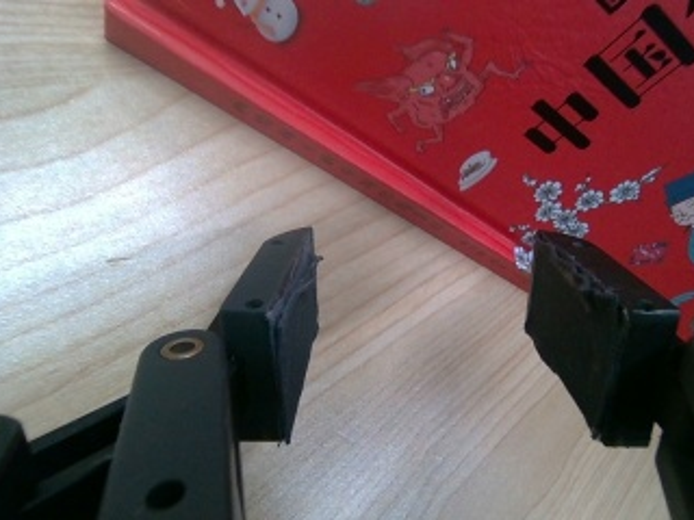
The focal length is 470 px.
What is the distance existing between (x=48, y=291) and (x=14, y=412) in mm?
21

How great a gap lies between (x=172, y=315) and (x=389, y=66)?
2.74 inches

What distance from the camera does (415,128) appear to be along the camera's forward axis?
0.359 ft

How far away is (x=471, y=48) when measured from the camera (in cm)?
9.0

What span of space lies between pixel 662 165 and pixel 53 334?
13.7cm

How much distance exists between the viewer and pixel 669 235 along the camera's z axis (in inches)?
4.61

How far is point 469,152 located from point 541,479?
0.318ft

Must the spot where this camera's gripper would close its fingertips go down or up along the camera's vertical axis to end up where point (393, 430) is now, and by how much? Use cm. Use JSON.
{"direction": "down", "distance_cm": 4.0}

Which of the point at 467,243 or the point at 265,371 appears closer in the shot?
the point at 265,371

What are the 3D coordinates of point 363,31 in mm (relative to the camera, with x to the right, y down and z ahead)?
(4, -49, 100)

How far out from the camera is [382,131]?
0.382 feet

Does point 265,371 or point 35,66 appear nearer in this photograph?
point 265,371

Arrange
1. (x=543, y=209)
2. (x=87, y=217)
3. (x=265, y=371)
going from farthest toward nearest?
(x=543, y=209) → (x=87, y=217) → (x=265, y=371)

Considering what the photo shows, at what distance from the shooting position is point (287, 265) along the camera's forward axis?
0.270ft

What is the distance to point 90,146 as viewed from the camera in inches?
3.79

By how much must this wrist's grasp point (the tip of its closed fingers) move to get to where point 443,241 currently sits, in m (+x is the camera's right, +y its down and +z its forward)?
(0.011, -0.007, 0.027)

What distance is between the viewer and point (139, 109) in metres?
0.10

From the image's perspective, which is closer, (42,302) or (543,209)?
(42,302)

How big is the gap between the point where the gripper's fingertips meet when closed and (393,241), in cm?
2.0

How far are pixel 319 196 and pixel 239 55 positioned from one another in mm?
37

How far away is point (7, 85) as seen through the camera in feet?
0.30

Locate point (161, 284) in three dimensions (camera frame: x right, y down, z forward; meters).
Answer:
(-0.037, 0.005, 0.096)

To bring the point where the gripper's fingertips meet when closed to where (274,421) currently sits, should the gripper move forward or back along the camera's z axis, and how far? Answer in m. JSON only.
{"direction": "back", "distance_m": 0.038}

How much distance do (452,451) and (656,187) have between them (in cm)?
8.7

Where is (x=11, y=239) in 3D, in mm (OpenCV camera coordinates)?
(-59, -4, 86)

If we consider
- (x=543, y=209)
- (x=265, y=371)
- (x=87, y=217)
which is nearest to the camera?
(x=265, y=371)

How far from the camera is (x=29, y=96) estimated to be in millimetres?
93
